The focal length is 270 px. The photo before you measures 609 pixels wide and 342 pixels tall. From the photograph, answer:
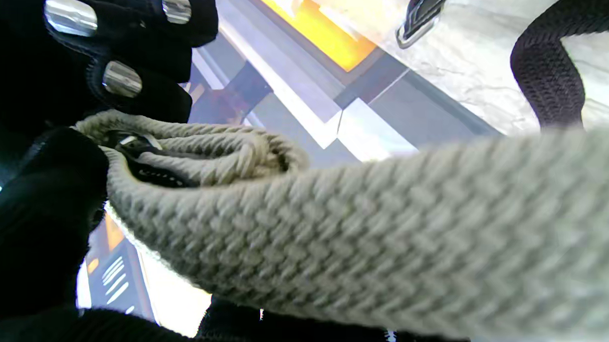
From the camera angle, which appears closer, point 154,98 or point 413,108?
point 154,98

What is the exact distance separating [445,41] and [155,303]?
2.105ft

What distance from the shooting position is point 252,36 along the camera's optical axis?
0.62 m

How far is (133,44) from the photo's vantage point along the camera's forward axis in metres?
0.10

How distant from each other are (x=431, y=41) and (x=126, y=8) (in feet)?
1.02

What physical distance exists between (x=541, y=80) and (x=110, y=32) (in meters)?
0.24

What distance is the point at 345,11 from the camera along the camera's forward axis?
465mm

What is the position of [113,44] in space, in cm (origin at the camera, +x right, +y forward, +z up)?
(-6.9, 9.6, 4.6)

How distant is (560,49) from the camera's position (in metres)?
0.18

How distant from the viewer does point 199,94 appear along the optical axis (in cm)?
64.4

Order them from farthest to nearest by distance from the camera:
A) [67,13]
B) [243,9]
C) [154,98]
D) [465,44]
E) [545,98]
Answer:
[243,9], [465,44], [545,98], [154,98], [67,13]

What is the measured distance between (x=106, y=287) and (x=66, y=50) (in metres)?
0.68

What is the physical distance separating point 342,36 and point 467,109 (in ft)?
0.85

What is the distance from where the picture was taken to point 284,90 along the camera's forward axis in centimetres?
53.5

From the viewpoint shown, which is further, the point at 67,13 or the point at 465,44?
the point at 465,44

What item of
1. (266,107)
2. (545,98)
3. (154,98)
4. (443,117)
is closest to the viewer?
(154,98)

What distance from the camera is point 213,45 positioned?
670 millimetres

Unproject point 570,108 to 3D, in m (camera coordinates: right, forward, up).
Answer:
(0.187, 0.200, 0.043)

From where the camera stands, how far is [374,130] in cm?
43.9

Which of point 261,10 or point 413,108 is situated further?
point 261,10

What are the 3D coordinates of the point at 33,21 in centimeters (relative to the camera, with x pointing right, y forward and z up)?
(-11.8, 11.4, 6.5)

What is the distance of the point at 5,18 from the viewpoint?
110 millimetres

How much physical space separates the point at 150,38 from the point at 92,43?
0.76 inches
